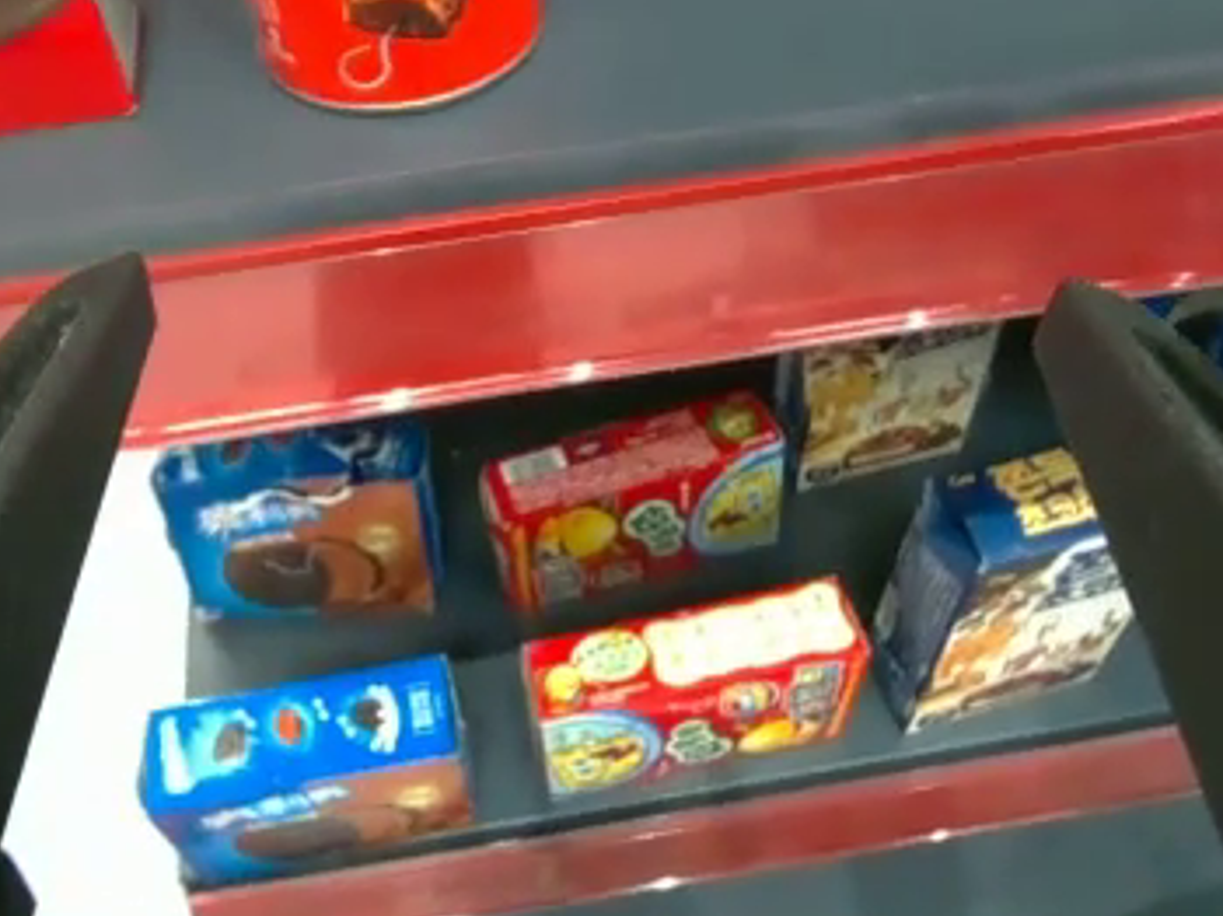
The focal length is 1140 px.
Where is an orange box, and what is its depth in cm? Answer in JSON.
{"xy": [679, 690], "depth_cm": 50.4}
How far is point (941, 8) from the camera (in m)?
0.263
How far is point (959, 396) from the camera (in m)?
0.639
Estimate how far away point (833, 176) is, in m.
0.237
